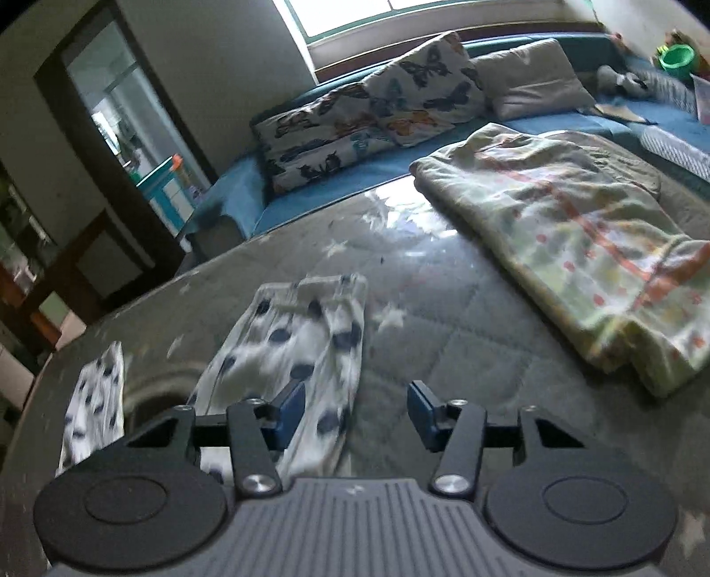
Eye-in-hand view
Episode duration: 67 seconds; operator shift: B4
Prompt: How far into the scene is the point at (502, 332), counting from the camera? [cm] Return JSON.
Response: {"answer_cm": 19.0}

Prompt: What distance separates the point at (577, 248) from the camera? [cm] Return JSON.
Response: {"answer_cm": 19.1}

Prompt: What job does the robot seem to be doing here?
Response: Handling or folding cloths

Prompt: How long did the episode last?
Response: 67 seconds

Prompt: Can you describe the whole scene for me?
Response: A black two-fingered gripper hovers over a grey, star-patterned surface with several pieces of patterned cloth on it. Behind it is a blue sofa with butterfly-print cushions beneath a window. On the left, an opening in the wall leads to another brighter area.

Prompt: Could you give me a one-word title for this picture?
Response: Laundry

